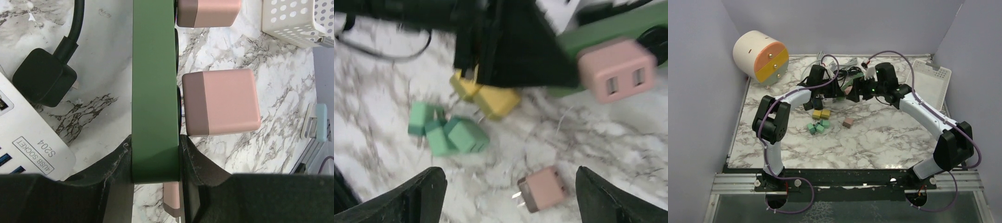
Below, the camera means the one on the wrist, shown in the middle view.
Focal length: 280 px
**Before I do anything, I need to know how wide the loose pink plug @ (541, 188) is. I need it in inches.**
2.0 in

**Please report the distance between the lens and the loose pink plug @ (541, 188). I need it in inches.**
12.0 in

